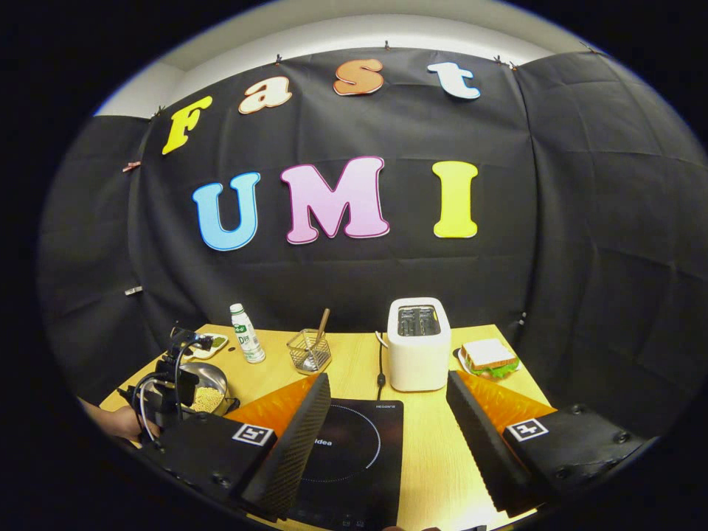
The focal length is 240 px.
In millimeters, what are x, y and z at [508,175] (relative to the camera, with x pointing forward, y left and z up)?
(735, -604, 420)

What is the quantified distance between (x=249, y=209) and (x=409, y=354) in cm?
78.2

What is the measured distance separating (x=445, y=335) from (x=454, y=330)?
31.9 centimetres

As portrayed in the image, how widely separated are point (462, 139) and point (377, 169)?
378 millimetres

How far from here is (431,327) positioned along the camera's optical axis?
0.452 metres

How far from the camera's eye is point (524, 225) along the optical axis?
2.507ft

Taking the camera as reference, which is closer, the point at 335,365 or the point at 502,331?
the point at 335,365

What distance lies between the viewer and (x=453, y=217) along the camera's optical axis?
785 millimetres

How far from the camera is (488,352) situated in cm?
44.7

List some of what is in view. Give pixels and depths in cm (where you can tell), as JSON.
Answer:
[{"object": "sandwich", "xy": [490, 355], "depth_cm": 43.2}, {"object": "pot", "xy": [206, 380], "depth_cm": 46.5}, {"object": "cooktop", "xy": [355, 457]}]

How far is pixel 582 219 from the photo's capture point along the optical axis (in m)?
0.527

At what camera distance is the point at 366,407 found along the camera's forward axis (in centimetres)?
36.0

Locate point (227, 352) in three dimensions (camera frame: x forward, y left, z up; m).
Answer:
(0.670, 0.441, -0.324)

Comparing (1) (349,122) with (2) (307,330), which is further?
(1) (349,122)

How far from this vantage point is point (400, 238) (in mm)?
811

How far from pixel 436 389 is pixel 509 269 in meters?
0.649

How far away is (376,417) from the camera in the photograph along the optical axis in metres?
0.330
